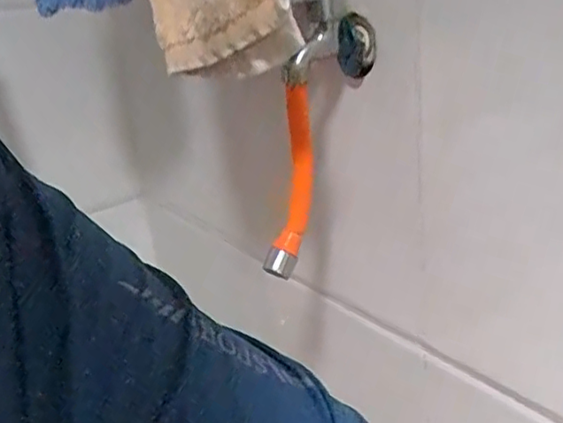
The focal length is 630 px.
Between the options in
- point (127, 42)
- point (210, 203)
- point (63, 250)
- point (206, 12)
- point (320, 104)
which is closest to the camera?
point (63, 250)

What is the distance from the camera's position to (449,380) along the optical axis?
0.502 m

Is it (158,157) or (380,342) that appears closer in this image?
(380,342)

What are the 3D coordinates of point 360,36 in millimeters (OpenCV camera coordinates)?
(59, -130, 468)

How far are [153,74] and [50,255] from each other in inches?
25.01

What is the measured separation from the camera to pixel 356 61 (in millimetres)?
475

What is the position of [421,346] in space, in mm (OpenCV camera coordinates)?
(116, 112, 519)

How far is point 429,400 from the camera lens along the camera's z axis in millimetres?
524

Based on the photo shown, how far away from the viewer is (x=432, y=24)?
38.0cm

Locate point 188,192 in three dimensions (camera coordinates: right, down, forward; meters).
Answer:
(-0.117, -0.024, 0.799)

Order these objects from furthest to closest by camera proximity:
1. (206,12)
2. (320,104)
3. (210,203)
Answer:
(210,203)
(320,104)
(206,12)

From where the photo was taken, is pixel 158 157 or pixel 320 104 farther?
pixel 158 157

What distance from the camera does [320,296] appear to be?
0.624 m

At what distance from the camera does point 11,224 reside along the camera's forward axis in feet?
0.713

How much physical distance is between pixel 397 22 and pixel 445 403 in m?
0.302

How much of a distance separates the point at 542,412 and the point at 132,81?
65.2cm

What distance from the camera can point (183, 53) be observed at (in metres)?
0.425

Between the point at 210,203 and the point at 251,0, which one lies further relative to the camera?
the point at 210,203

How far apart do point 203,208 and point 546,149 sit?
479 mm

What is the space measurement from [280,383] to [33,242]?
0.326 feet

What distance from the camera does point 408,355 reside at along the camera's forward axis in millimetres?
534

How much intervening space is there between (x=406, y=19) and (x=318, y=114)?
0.129 m

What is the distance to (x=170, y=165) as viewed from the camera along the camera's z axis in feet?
2.695
